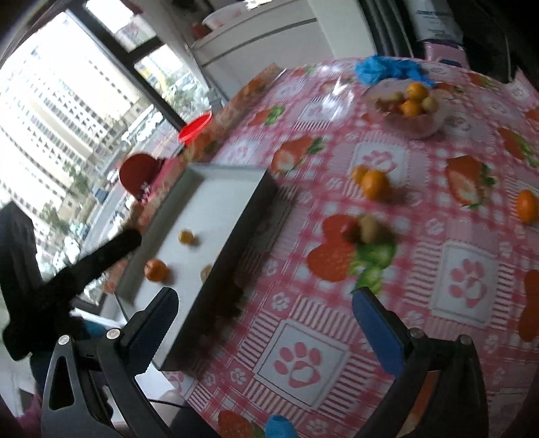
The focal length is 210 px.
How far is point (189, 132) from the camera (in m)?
1.49
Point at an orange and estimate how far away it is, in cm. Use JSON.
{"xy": [375, 183], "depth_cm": 17.6}
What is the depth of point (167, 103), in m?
1.35
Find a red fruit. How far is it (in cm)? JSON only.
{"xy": [328, 260], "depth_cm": 19.4}
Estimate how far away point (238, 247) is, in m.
0.24
